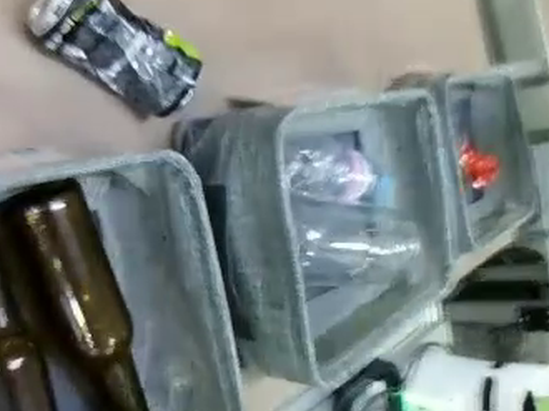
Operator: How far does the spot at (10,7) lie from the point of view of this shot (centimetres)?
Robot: Relative to the camera, the spot at (10,7) sits at a depth of 38.6cm.
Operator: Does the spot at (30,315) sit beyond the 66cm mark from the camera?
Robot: no
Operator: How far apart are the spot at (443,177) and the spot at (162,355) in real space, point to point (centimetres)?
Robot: Straight-line distance, the spot at (443,177) to the spot at (162,355): 36.6cm.
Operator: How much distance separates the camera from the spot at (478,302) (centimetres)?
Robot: The range from the camera to the spot at (478,302) is 219.9cm.
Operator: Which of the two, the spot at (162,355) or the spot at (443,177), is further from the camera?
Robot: Of the spot at (162,355) and the spot at (443,177), the one farther from the camera is the spot at (443,177).
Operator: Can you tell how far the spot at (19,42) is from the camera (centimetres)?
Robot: The picture puts the spot at (19,42) at a depth of 39.0cm.
